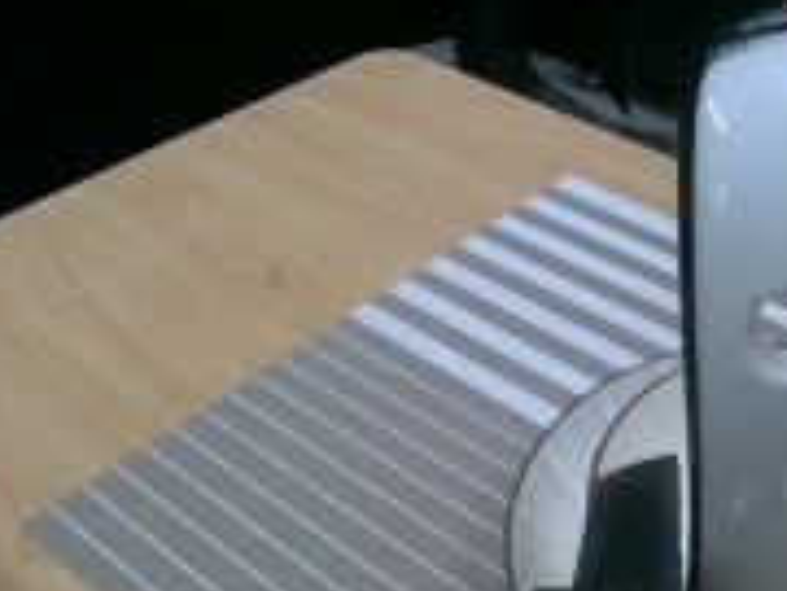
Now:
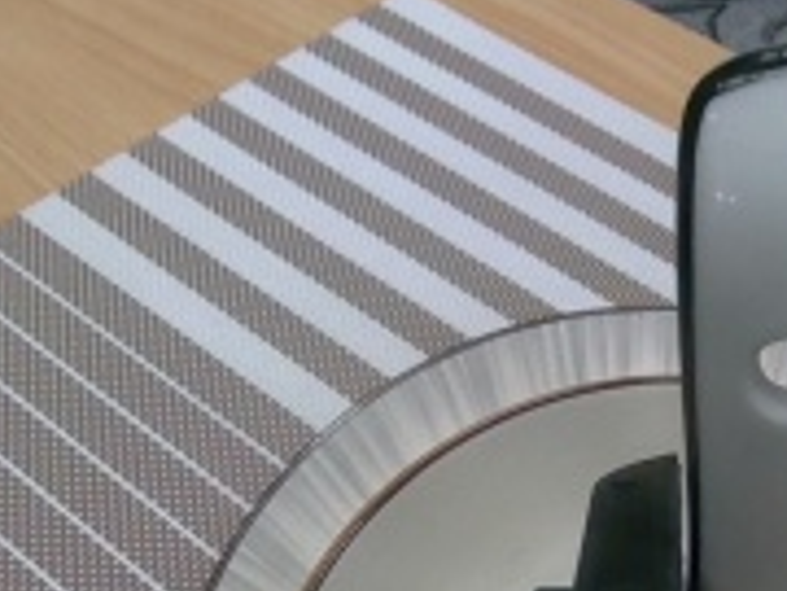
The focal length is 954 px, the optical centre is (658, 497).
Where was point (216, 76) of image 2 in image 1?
[455, 233]
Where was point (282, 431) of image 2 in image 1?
[525, 429]
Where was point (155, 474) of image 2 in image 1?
[454, 454]
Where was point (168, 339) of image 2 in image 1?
[451, 382]
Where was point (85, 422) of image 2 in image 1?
[409, 427]
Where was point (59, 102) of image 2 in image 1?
[363, 252]
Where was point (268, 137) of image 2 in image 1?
[495, 268]
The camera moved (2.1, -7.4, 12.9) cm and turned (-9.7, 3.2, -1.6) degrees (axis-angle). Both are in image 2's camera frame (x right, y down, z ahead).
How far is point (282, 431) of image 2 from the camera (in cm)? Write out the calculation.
Match in image 1: (525, 429)
Lens distortion: small
Corrected for the turn = (525, 429) rotated by (9.7, -3.2, 1.6) degrees = (470, 257)
Shift in x = 470 - 282 = 188 px
Pixels from centre = 470 - 658 = -188 px
Depth = (focal length * move right - pixels from centre * move ahead) / shift = (954 * 2.1 - (-188) * 12.9) / 188 = (2003.4 - (-2425.2)) / 188 = 4428.6 / 188 = 23.6 cm
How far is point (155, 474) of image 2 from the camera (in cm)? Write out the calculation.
Match in image 1: (454, 454)
Lens distortion: small
Corrected for the turn = (454, 454) rotated by (9.7, -3.2, 1.6) degrees = (396, 281)
Shift in x = 396 - 155 = 241 px
Pixels from centre = 396 - 658 = -262 px
Depth = (focal length * move right - pixels from centre * move ahead) / shift = (954 * 2.1 - (-262) * 12.9) / 241 = (2003.4 - (-3379.8)) / 241 = 5383.2 / 241 = 22.3 cm
